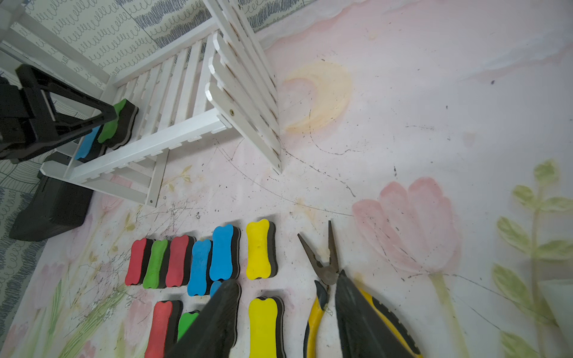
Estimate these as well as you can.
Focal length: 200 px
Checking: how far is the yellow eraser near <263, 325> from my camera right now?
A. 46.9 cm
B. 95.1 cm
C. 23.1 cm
C

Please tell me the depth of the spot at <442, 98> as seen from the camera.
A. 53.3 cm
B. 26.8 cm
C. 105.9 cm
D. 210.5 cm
B

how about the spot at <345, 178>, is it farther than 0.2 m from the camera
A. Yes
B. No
A

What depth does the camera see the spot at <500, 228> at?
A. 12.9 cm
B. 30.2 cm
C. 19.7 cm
C

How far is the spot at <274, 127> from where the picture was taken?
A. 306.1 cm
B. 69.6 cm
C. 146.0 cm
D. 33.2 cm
D

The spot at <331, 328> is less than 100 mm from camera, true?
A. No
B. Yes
A

